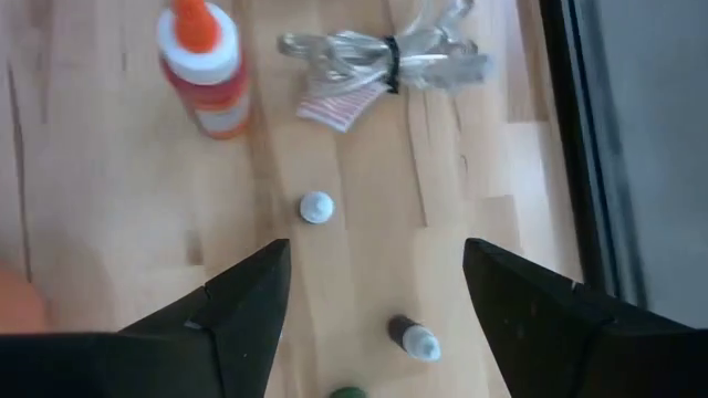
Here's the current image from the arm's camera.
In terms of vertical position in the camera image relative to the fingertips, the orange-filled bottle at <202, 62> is further up.
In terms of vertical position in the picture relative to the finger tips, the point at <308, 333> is further down.
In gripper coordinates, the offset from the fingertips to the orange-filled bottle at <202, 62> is 6.5 cm left, 5.6 cm up and 4.3 cm forward.
